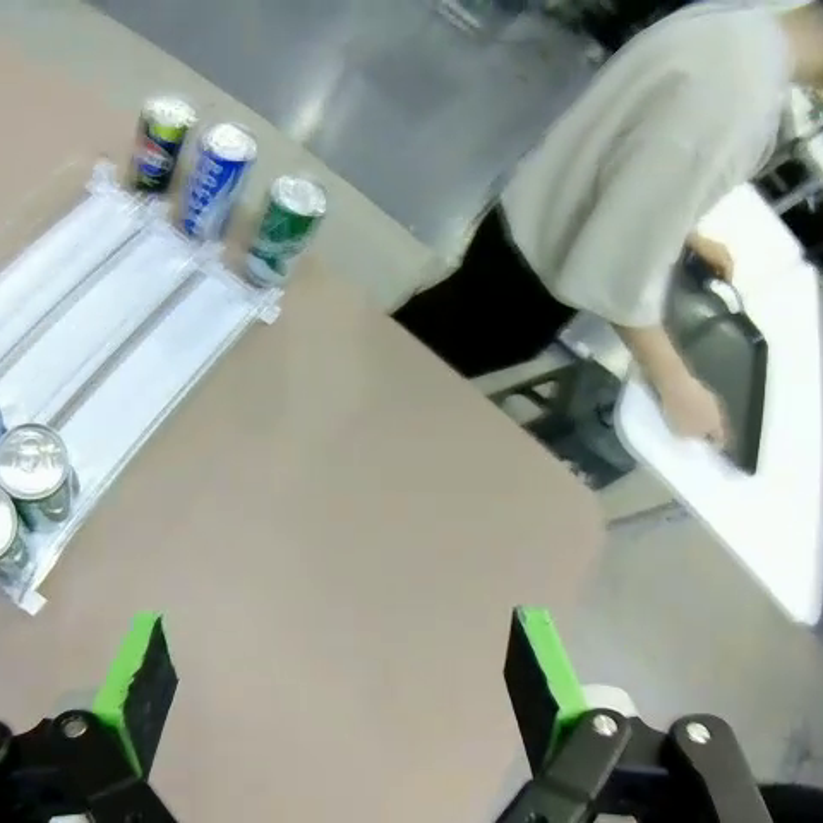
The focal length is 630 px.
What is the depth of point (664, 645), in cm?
180.5
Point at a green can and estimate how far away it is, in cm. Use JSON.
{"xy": [297, 198], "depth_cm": 53.6}
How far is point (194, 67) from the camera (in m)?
1.854
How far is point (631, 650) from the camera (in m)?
1.750
